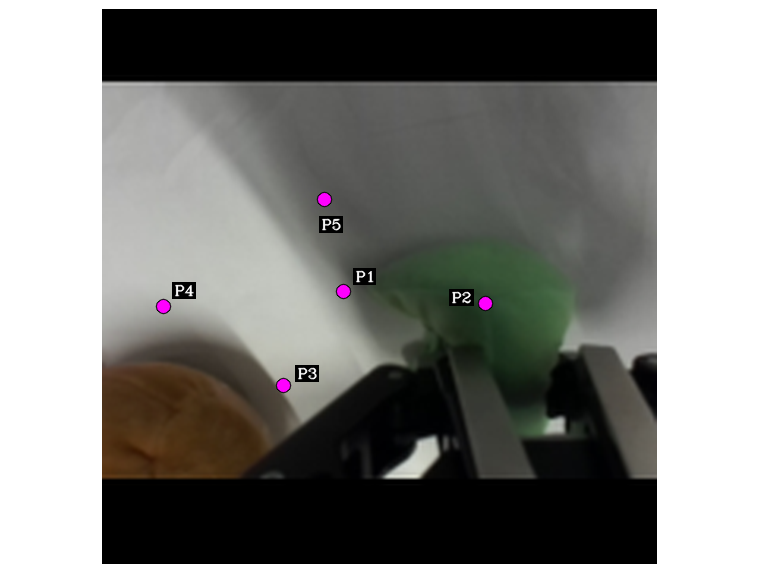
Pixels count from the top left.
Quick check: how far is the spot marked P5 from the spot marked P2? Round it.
about 0.07 m

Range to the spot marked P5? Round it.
about 0.15 m

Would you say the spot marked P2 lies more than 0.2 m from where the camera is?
nope

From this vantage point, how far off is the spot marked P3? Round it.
about 0.18 m

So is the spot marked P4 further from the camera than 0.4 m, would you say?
nope

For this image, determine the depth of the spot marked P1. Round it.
about 0.16 m

